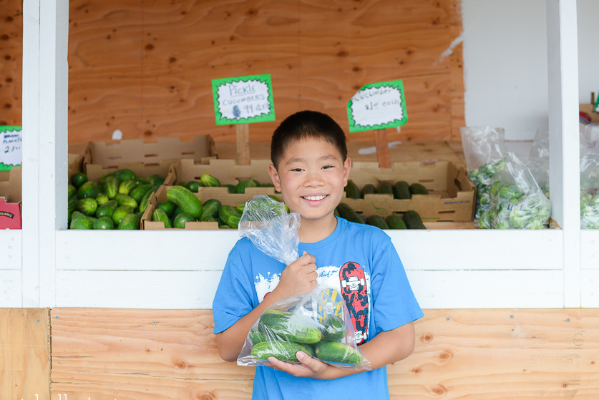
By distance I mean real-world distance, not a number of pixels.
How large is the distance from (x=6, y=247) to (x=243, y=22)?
250cm

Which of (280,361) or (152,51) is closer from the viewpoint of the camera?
(280,361)

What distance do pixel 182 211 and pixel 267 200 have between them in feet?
2.91

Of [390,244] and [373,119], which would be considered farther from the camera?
[373,119]

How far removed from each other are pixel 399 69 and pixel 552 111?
6.21ft

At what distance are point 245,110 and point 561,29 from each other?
1.39 m

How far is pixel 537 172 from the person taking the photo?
2.02 m

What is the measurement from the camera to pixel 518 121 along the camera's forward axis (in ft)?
11.4

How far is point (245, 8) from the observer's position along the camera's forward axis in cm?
362

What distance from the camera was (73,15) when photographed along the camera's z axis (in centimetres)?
370

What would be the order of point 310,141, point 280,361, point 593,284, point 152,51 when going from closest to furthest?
point 280,361
point 310,141
point 593,284
point 152,51

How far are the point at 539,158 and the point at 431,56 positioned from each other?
1.60 m

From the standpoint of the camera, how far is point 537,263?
67.0 inches

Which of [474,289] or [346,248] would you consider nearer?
[346,248]

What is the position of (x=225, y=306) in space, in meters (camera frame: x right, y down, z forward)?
(-0.21, 0.30, 1.33)

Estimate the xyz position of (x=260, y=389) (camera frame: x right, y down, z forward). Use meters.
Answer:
(-0.12, 0.56, 1.36)

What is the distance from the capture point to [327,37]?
3.57 m

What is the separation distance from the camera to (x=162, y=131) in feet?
12.1

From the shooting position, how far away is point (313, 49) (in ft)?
11.8

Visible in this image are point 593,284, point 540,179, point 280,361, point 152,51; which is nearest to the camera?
point 280,361

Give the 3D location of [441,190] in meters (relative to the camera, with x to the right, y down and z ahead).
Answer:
(0.87, -0.06, 2.84)

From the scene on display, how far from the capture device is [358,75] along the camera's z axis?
356cm

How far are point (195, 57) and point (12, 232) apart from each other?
7.39 feet
